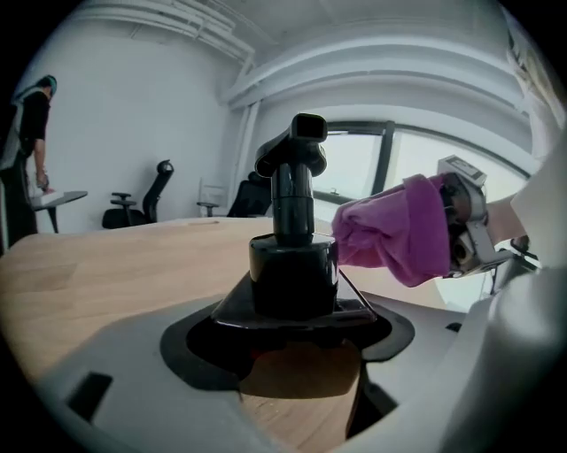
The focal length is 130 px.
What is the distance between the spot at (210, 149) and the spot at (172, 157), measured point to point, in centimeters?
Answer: 52.3cm.
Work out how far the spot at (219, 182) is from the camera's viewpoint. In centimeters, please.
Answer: 183.2cm.
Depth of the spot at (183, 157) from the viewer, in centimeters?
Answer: 134.6cm.
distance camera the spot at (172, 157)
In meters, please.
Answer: 1.233m.
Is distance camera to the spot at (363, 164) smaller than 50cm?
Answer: No.
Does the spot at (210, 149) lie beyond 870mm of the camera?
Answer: Yes.
